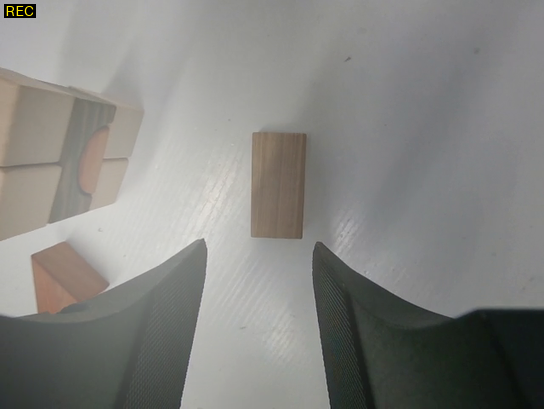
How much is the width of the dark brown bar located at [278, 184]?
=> 3.0 cm.
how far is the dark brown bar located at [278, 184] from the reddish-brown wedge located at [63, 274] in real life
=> 13.8 cm.
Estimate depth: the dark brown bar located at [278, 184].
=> 18.6 cm.
